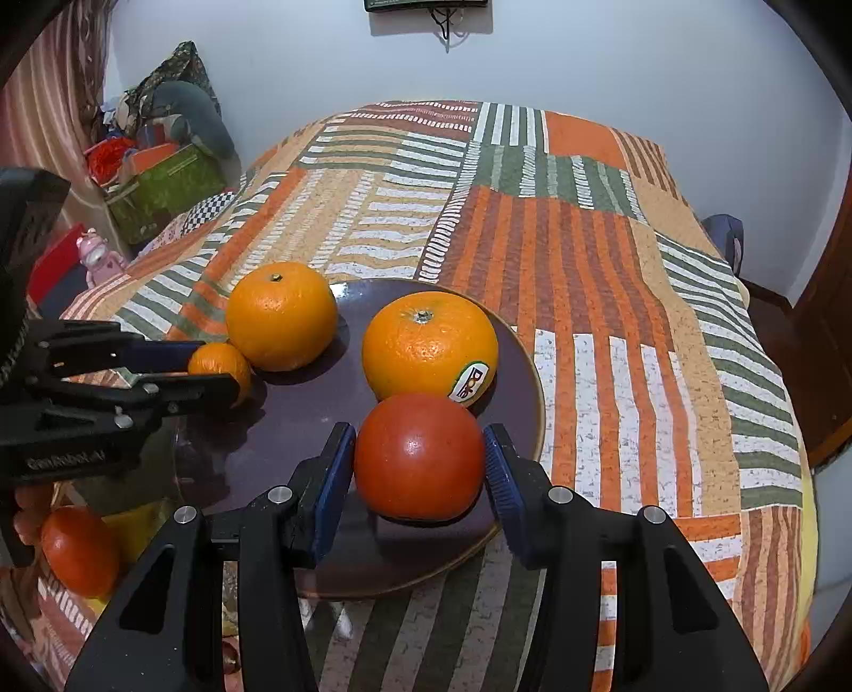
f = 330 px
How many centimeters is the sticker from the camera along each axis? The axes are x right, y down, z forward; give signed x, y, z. (2.3, 1.0, 13.2)
